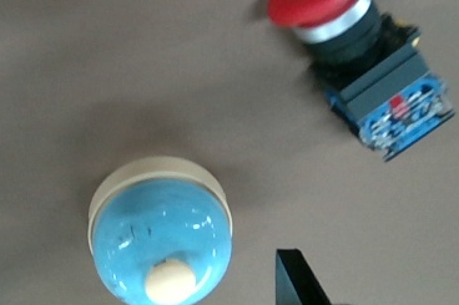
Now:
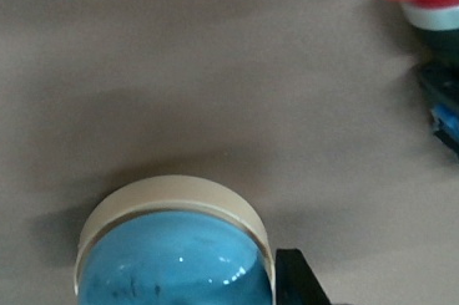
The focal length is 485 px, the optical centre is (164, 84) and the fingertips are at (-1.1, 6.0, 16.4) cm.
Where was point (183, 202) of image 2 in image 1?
[163, 173]
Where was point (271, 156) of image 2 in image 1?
[221, 136]
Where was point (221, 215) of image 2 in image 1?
[190, 181]
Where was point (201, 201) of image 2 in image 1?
[175, 171]
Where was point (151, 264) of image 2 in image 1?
[144, 217]
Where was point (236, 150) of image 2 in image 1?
[195, 133]
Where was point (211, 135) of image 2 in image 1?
[177, 124]
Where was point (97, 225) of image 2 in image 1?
[103, 196]
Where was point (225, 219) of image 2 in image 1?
[193, 183]
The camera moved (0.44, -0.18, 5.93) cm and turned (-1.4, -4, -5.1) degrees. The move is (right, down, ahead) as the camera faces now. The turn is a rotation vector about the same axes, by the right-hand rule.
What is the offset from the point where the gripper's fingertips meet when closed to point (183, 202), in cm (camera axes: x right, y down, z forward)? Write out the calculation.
Match in image 1: (163, 173)
Lens distortion: small
Corrected for the turn = (163, 173) rotated by (1.4, 4, 5.1) degrees = (189, 162)
Disparity in y = 162 − 202 = -40 px
Pixels from centre = 162 − 84 = 78 px
Depth = (focal length × move down − pixels from centre × move ahead) / disparity = (485 × (-0.18) − 78 × 5.93) / (-40) = (-87.3 − 462.54) / (-40) = -549.84 / (-40) = 13.7 cm
Right of the camera = (x − centre x) × depth / focal length = (183 − 164) × 13.7 / 485 = 0.5 cm
Down from the camera = (y − centre y) × depth / focal length = (202 − 84) × 13.7 / 485 = 3.3 cm
From the fingertips = (right, down, depth) − fingertips = (0.5, 3.3, 13.7) − (-1.1, 6.0, 16.4) = (1.6, -2.7, -2.7) cm
Between the fingers? no
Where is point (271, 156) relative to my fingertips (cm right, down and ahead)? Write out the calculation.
Match in image 1: (221, 136)
Lens distortion: small
Corrected for the turn = (221, 136) rotated by (1.4, 4, 5.1) degrees = (251, 131)
Disparity in y = 131 − 156 = -25 px
Pixels from centre = 131 − 84 = 47 px
Depth = (focal length × move down − pixels from centre × move ahead) / disparity = (485 × (-0.18) − 47 × 5.93) / (-25) = (-87.3 − 278.71) / (-25) = -366.01 / (-25) = 14.6 cm
Right of the camera = (x − centre x) × depth / focal length = (271 − 164) × 14.6 / 485 = 3.2 cm
Down from the camera = (y − centre y) × depth / focal length = (156 − 84) × 14.6 / 485 = 2.2 cm
From the fingertips = (right, down, depth) − fingertips = (3.2, 2.2, 14.6) − (-1.1, 6.0, 16.4) = (4.3, -3.8, -1.8) cm
Between the fingers? no
